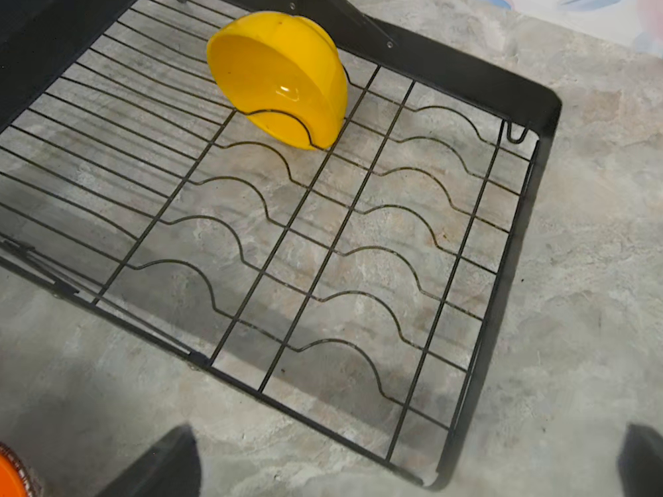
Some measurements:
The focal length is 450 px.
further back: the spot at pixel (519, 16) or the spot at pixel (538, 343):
The spot at pixel (519, 16).
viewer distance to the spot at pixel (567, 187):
37 cm.
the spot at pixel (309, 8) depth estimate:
39 cm.
